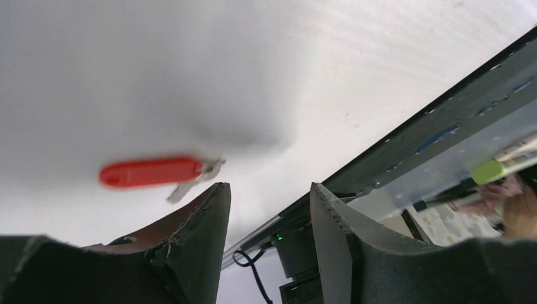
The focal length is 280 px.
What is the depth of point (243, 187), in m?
0.198
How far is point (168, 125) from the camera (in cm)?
10.9
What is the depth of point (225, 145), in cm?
13.8
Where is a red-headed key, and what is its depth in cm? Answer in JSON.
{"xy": [152, 172], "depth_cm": 13.1}
